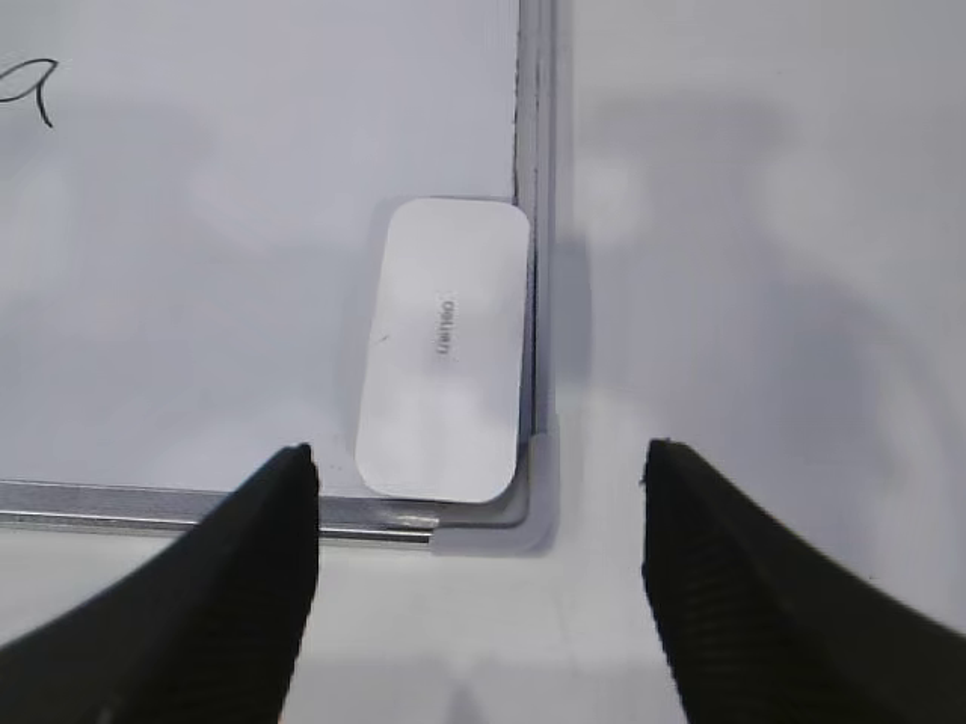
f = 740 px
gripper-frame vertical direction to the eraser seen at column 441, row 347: down
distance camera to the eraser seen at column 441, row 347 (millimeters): 290
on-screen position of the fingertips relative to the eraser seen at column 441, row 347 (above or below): below
